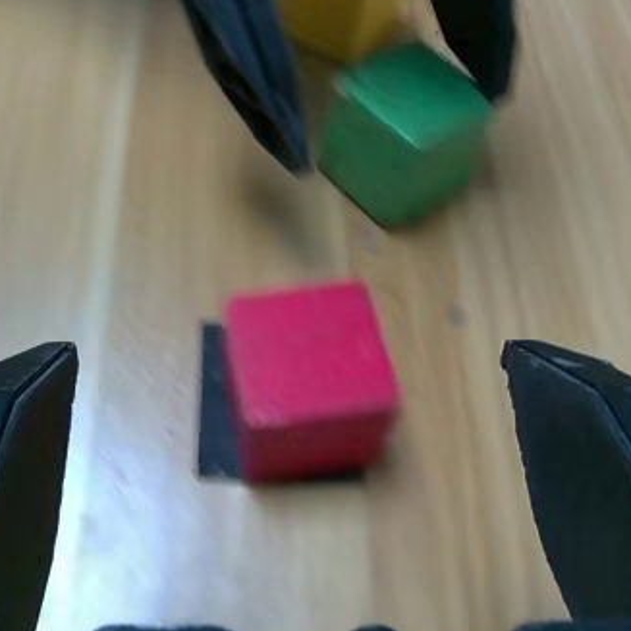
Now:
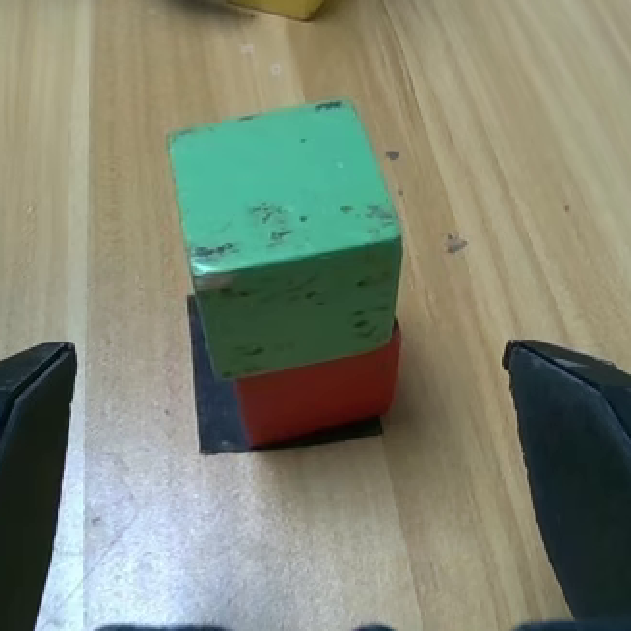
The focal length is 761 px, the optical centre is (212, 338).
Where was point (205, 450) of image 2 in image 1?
[200, 475]
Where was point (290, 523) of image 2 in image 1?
[269, 556]
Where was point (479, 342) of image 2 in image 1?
[464, 412]
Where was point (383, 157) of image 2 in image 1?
hidden
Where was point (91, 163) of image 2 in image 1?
[124, 172]
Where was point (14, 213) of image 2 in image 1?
[44, 210]
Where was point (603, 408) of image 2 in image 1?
on the gripper
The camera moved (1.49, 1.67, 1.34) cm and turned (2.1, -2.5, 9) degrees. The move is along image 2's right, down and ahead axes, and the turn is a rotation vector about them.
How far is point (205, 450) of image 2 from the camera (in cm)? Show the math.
Match in image 1: (200, 475)
Lens distortion: small
Corrected for the turn = (200, 475) rotated by (-2.1, 2.5, -9) degrees = (257, 502)
Parallax in x = 257 − 205 = 52 px
Pixels from centre = 257 − 212 = 45 px
Depth = (focal length × move right − pixels from centre × move ahead) ÷ parallax = (761 × 1.49 − 45 × 1.34) ÷ 52 = (1133.89 − 60.3) ÷ 52 = 1073.59 ÷ 52 = 20.6 cm
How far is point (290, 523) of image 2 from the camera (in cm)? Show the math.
Match in image 1: (269, 556)
Lens distortion: small
Corrected for the turn = (269, 556) rotated by (-2.1, 2.5, -9) degrees = (339, 573)
Parallax in y = 573 − 523 = 50 px
Pixels from centre = 573 − 338 = 235 px
Depth = (focal length × move down − pixels from centre × move ahead) ÷ parallax = (761 × 1.67 − 235 × 1.34) ÷ 50 = (1270.87 − 314.9) ÷ 50 = 955.97 ÷ 50 = 19.1 cm
